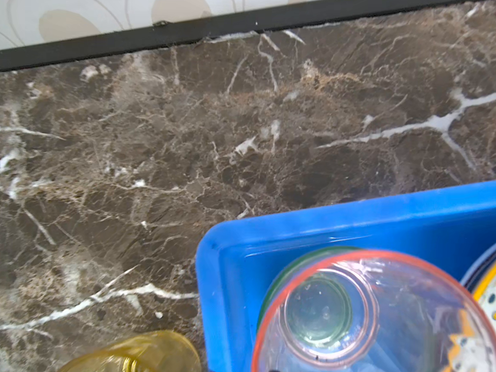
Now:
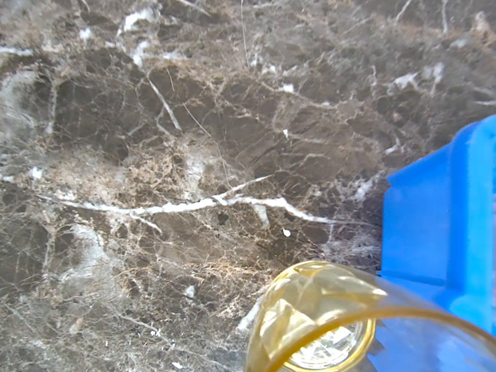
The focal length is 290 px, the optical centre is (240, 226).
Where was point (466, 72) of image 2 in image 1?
[303, 121]
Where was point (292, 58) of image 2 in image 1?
[139, 155]
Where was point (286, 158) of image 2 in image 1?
[148, 247]
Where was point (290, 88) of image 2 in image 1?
[141, 183]
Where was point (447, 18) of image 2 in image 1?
[275, 76]
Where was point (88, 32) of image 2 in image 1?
out of view
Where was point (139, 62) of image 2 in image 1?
[14, 196]
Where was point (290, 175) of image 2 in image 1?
[154, 261]
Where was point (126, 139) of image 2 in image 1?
[13, 264]
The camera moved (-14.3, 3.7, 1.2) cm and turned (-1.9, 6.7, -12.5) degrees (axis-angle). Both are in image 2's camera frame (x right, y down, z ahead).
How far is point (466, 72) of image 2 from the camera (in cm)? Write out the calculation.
In image 1: (303, 121)
Lens distortion: small, but non-square pixels can throw off triangulation
Depth ≈ 23.7 cm
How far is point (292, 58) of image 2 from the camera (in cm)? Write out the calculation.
In image 1: (139, 155)
Lens distortion: small, but non-square pixels can throw off triangulation
Depth ≈ 22.8 cm
